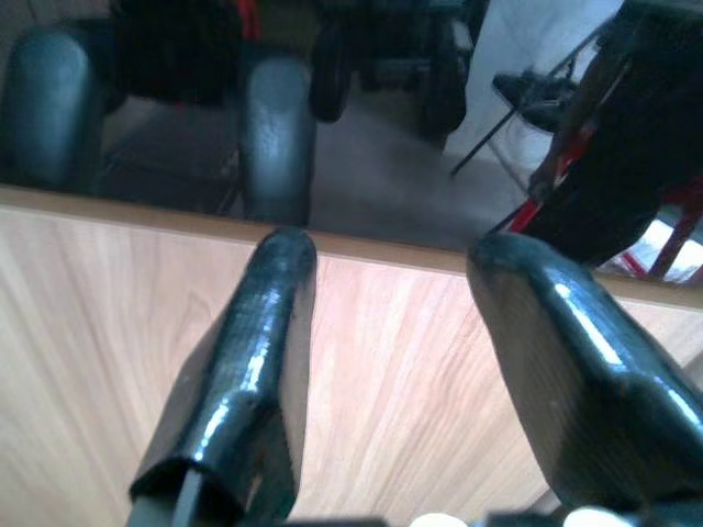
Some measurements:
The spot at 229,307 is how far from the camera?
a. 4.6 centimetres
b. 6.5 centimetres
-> b. 6.5 centimetres
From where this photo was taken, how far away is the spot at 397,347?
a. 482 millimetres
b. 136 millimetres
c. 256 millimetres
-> c. 256 millimetres
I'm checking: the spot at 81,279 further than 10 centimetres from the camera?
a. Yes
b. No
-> a. Yes
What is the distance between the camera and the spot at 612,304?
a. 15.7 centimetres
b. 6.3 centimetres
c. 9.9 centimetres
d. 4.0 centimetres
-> b. 6.3 centimetres
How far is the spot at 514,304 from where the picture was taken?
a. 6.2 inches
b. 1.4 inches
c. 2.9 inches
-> c. 2.9 inches
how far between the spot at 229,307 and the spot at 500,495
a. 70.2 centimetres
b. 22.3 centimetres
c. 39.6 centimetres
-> c. 39.6 centimetres
